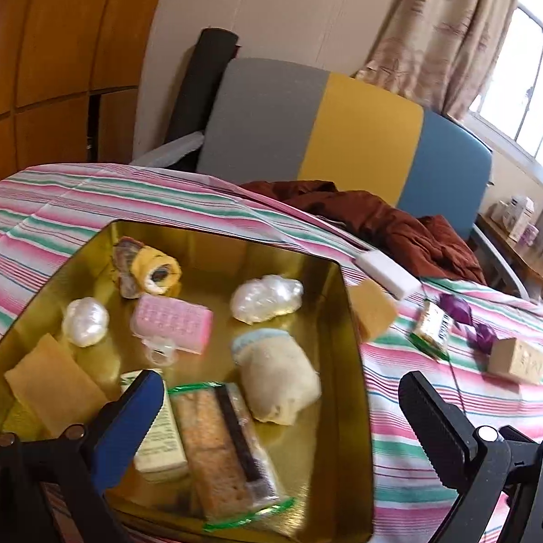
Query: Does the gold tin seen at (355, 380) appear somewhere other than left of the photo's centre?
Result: Yes.
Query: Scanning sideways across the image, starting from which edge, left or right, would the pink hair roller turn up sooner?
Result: Left.
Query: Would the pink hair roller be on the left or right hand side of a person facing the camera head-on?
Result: Right.
